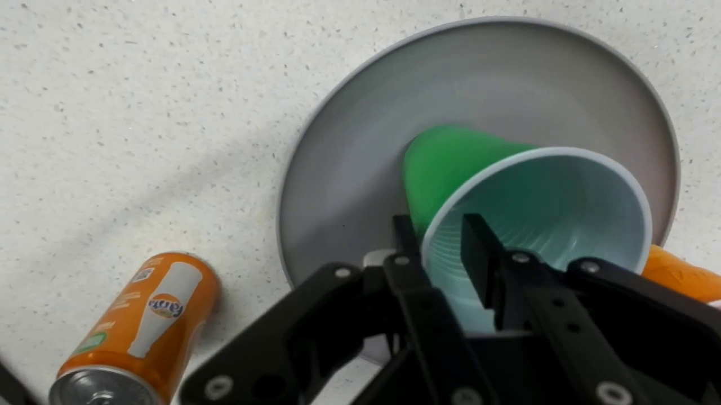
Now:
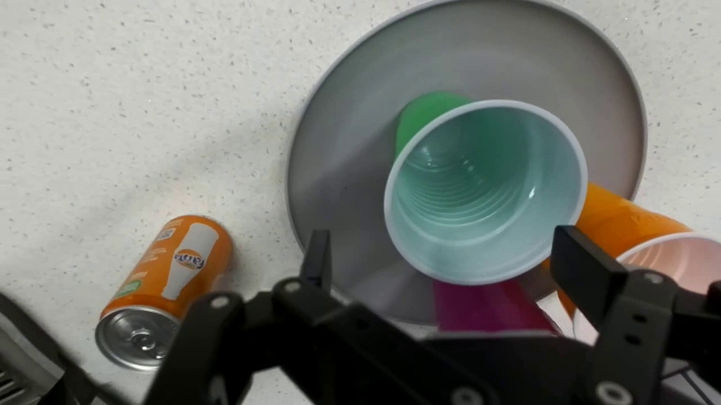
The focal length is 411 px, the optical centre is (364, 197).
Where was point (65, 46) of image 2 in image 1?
[38, 68]
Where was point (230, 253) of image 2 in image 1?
[216, 294]
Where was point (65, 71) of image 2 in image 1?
[37, 95]
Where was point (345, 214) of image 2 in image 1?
[343, 253]
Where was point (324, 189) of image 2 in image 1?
[320, 227]
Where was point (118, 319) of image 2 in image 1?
[77, 379]
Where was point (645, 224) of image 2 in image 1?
[690, 283]
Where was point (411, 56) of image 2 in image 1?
[418, 84]
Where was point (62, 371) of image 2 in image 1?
out of view
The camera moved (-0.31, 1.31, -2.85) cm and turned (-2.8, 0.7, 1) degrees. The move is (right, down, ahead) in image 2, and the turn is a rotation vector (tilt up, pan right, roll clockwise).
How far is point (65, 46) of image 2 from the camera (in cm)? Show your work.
Match in image 1: (38, 68)
Lens distortion: small
Corrected for the turn = (38, 68) rotated by (2.8, -0.7, -1) degrees = (22, 50)
Shift in x = 22 - 65 = -43 px
Pixels from centre = 22 - 364 = -342 px
Depth = (focal length * move right - pixels from centre * move ahead) / shift = (411 * (-0.31) - (-342) * (-2.85)) / (-43) = (-127.41 - 974.7) / (-43) = -1102.11 / (-43) = 25.6 cm
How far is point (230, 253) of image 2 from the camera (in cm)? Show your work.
Match in image 1: (216, 294)
Lens distortion: small
Corrected for the turn = (216, 294) rotated by (2.8, -0.7, -1) degrees = (213, 276)
Shift in y = 276 - 253 = 23 px
Pixels from centre = 276 - 197 = 79 px
Depth = (focal length * move down - pixels from centre * move ahead) / shift = (411 * 1.31 - 79 * (-2.85)) / 23 = (538.41 - (-225.15)) / 23 = 763.56 / 23 = 33.2 cm
